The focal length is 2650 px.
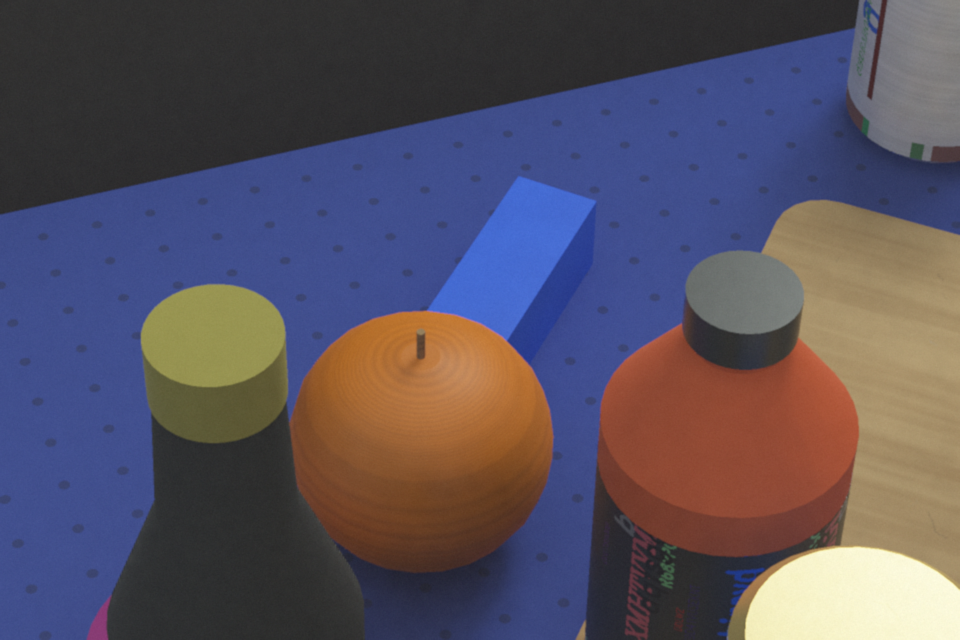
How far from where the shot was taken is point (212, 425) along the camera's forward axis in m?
0.55

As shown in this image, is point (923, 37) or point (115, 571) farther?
point (923, 37)

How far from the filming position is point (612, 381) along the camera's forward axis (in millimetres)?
709

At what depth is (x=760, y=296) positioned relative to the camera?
0.67 meters

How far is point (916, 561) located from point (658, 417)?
0.08 metres

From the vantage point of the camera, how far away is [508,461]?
76.5 cm

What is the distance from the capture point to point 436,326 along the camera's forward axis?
2.556ft

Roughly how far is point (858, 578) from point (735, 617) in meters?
0.03

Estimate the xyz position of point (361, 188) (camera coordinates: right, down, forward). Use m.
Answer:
(-0.041, -0.046, 0.926)

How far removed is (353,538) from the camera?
77.3cm

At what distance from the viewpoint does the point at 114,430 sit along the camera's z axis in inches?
33.23

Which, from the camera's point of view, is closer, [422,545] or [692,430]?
[692,430]

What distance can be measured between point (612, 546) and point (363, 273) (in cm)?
21.1

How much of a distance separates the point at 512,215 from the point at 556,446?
0.271 feet

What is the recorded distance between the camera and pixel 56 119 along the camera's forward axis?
1.06 meters

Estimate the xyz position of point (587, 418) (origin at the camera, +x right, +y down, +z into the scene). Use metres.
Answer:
(0.034, 0.032, 0.851)

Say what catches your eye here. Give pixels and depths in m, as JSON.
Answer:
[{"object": "block", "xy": [524, 265], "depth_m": 0.858}]

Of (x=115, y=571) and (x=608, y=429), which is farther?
(x=115, y=571)
